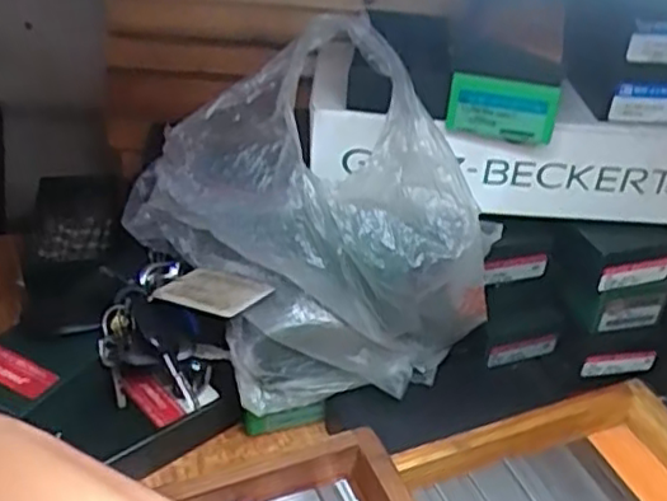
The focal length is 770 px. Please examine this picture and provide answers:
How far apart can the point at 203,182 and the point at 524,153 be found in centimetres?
18.9

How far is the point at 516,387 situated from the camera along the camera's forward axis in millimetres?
519

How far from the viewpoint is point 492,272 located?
0.49m

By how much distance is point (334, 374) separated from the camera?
1.527 ft

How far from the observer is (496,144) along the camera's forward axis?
17.68 inches

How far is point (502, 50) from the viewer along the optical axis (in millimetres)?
437

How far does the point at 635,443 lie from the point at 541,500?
0.09 m

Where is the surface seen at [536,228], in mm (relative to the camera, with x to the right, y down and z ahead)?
(129, -14, 484)

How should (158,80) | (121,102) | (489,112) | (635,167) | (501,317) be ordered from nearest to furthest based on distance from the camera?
1. (489,112)
2. (635,167)
3. (501,317)
4. (158,80)
5. (121,102)

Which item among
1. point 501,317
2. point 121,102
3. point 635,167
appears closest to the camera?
point 635,167

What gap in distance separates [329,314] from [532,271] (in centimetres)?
14.6

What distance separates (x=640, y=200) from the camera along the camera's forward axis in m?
0.47

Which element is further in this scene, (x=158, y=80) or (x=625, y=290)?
(x=158, y=80)

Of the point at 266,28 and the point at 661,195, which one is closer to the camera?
the point at 661,195

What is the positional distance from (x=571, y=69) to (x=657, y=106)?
66mm

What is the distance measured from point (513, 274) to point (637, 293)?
0.269 feet

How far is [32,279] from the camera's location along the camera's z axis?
0.56 meters

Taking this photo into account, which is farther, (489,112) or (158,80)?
(158,80)

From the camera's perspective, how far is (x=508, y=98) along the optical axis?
1.377 feet

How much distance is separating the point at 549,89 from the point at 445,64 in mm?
64

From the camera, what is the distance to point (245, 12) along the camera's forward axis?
22.65 inches

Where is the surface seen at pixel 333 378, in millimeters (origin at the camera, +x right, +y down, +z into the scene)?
(0, 78, 468)

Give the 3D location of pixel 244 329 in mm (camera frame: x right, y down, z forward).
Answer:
(-52, 47, 453)
